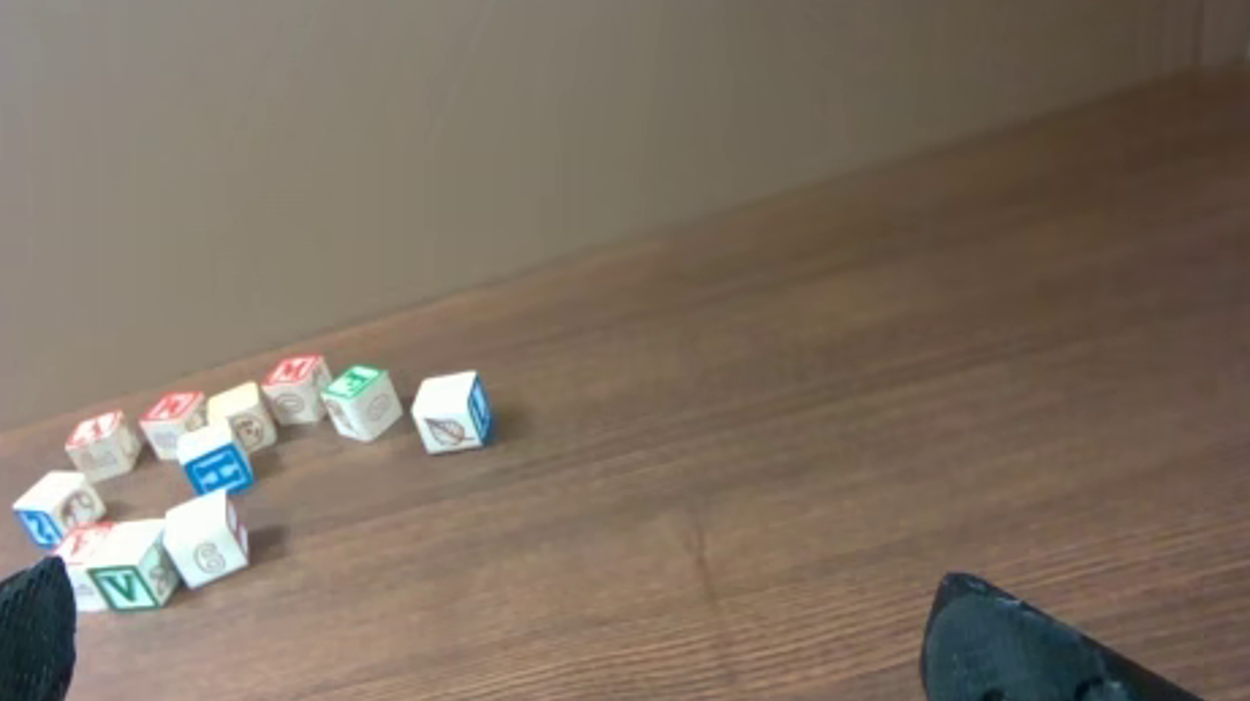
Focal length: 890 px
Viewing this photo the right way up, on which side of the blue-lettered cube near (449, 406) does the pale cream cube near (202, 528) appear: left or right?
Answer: left
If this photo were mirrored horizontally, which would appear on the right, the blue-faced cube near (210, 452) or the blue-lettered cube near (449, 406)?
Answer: the blue-faced cube
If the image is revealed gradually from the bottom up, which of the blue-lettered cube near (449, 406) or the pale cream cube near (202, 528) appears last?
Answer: the blue-lettered cube
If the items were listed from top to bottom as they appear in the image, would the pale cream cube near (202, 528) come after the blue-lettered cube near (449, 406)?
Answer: yes
